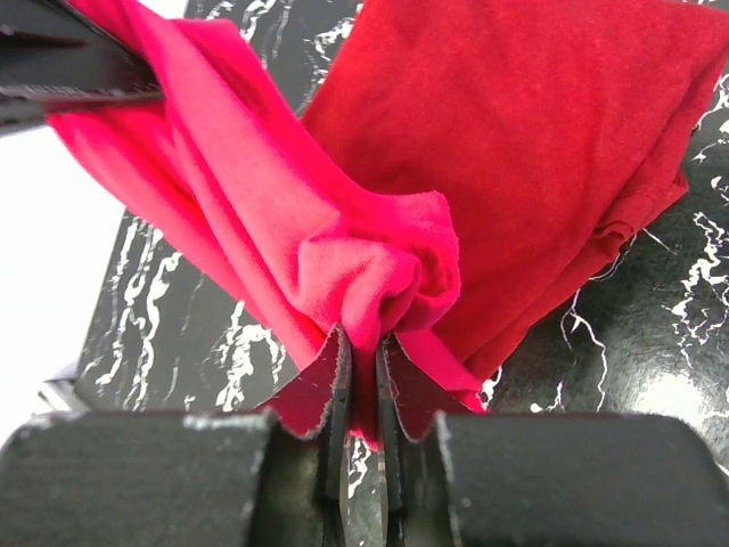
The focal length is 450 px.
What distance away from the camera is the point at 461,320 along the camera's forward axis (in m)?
0.275

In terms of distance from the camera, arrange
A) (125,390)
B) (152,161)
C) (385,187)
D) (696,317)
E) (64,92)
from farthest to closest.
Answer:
1. (125,390)
2. (385,187)
3. (696,317)
4. (152,161)
5. (64,92)

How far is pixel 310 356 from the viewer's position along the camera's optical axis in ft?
0.488

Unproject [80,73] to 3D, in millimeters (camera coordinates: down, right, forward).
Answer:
(-78, -111, 169)

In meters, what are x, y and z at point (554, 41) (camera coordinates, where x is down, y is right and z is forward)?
(-0.140, 0.109, 0.261)

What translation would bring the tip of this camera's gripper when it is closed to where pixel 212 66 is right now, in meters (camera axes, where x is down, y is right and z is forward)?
(-0.112, -0.066, 0.044)

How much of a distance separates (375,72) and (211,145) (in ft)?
0.640

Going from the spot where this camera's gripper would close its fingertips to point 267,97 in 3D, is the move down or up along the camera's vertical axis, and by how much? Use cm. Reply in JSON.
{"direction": "up", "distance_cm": 10.0}

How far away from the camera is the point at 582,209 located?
0.810ft

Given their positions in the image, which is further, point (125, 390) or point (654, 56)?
point (125, 390)

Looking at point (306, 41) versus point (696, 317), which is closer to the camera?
point (696, 317)

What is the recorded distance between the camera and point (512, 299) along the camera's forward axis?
0.873 feet

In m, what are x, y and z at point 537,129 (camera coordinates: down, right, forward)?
(-0.088, 0.100, 0.263)

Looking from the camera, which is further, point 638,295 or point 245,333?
point 245,333

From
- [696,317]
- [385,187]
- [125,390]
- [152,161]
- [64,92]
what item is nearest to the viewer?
[64,92]

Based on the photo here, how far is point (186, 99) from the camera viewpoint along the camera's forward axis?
0.570 ft

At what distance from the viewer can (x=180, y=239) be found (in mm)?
186

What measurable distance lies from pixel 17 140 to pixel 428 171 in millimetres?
427

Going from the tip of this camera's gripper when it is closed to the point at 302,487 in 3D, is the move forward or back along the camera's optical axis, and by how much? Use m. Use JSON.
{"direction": "back", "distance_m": 0.097}

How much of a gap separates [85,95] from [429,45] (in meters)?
0.219

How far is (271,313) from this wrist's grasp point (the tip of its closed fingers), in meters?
0.033

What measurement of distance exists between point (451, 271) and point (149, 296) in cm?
41.3

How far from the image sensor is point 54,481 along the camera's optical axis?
0.031 m

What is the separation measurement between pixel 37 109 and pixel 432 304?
0.159m

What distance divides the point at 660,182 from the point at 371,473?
0.259 meters

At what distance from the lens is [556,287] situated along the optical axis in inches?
10.22

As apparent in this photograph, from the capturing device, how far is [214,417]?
3.5cm
